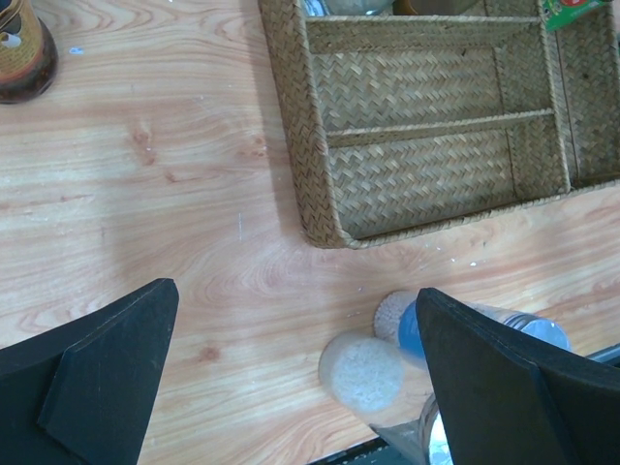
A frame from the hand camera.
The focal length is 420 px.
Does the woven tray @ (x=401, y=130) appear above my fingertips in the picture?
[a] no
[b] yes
[b] yes
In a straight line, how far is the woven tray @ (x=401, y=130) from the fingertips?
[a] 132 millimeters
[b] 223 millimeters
[b] 223 millimeters
